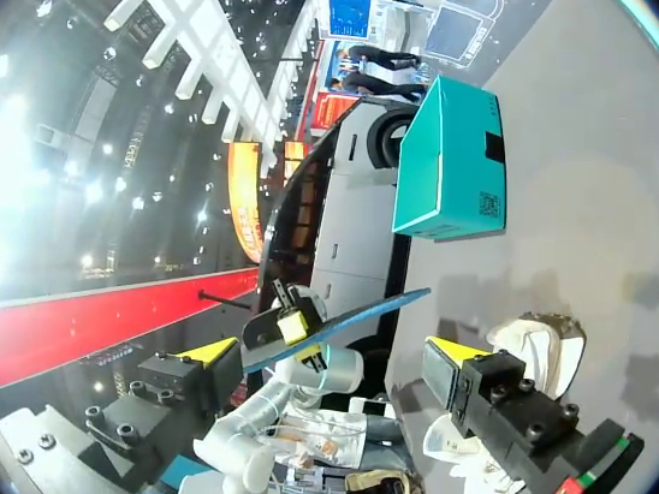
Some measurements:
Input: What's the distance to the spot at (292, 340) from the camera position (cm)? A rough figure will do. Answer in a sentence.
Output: The camera sees the spot at (292, 340) at a depth of 24 centimetres.
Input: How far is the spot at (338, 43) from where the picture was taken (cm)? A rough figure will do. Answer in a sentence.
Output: The spot at (338, 43) has a depth from the camera of 592 centimetres.
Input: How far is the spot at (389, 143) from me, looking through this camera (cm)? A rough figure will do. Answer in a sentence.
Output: The z-distance from the camera to the spot at (389, 143) is 269 centimetres.
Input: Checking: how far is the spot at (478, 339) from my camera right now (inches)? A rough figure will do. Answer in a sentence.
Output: The spot at (478, 339) appears at a camera distance of 16 inches.
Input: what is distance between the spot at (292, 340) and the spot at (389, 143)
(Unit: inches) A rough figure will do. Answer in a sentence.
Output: As the crow flies, the spot at (292, 340) to the spot at (389, 143) is 112 inches.
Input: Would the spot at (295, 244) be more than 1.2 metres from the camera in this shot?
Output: yes
